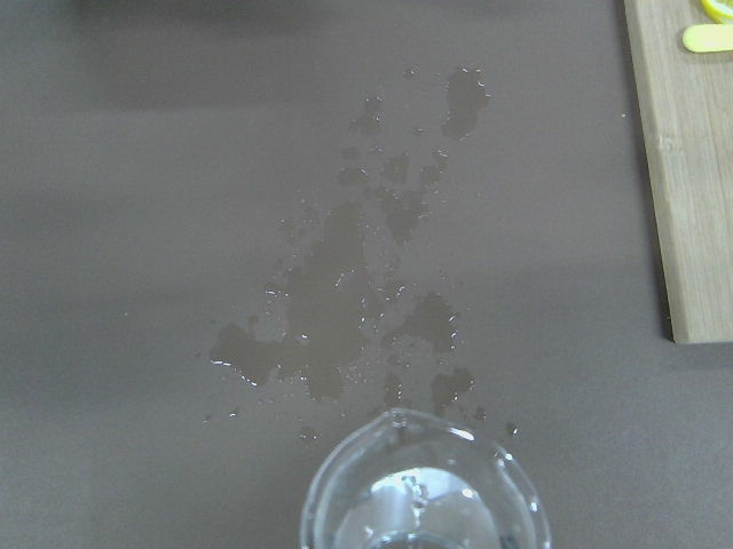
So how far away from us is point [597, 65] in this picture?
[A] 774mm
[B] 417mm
B

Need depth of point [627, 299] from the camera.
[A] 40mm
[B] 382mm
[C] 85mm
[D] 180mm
B

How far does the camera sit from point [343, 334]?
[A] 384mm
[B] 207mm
A

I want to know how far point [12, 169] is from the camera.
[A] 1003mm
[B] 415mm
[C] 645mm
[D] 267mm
B

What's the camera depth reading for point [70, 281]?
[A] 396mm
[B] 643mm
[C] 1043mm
A

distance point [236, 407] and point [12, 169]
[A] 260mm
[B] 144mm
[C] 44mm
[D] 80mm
A

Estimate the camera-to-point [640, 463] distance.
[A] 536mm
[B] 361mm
B

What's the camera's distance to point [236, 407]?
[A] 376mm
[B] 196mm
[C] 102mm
A

